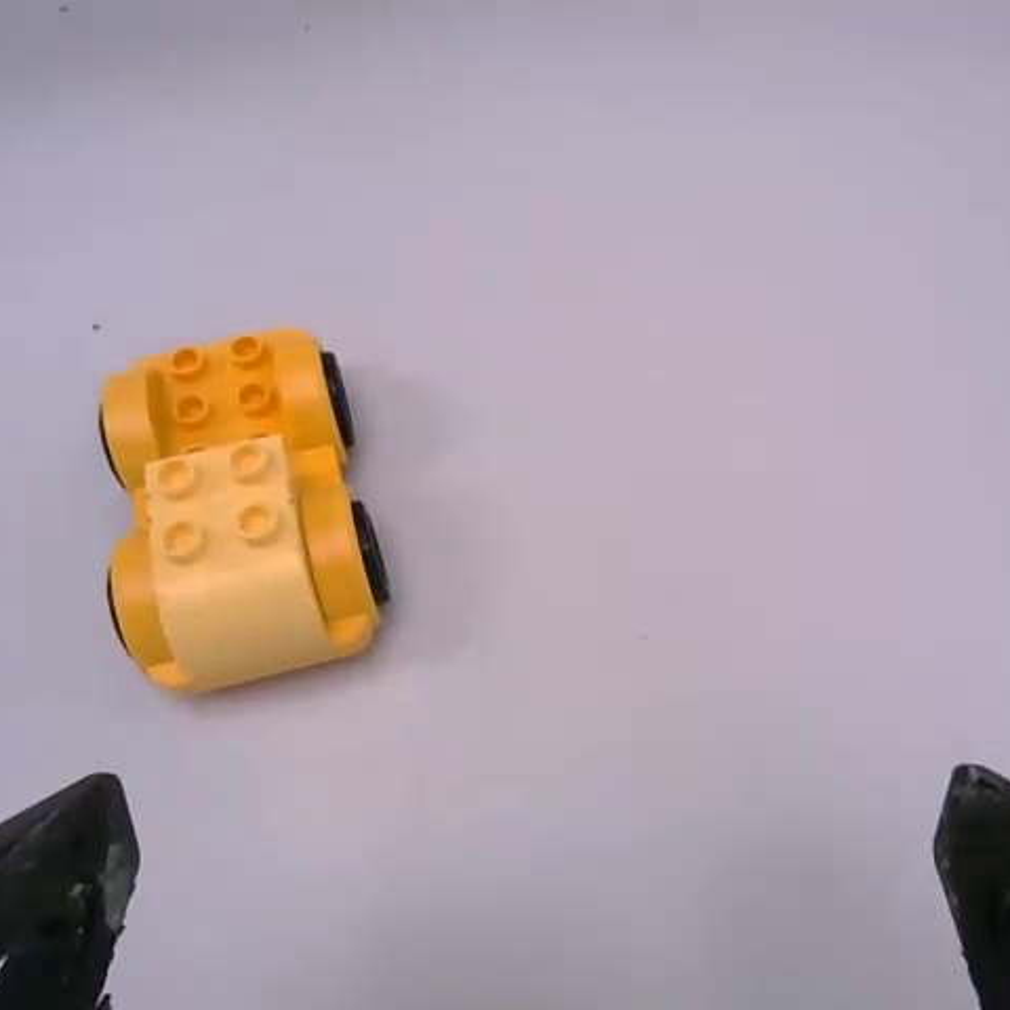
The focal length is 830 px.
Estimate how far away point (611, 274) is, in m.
0.27
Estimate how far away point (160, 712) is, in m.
0.20
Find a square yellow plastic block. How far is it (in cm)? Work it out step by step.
Location: (243, 619)
Edges: (203, 451), (256, 676)
Apparent size = sqrt((256 - 203)**2 + (676 - 451)**2) = 231 px
Physical size ~ 5.3 cm
Distance = focal length * physical size / apparent size = 830 * 5.3 / 231 = 19.0 cm
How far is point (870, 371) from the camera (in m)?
0.25
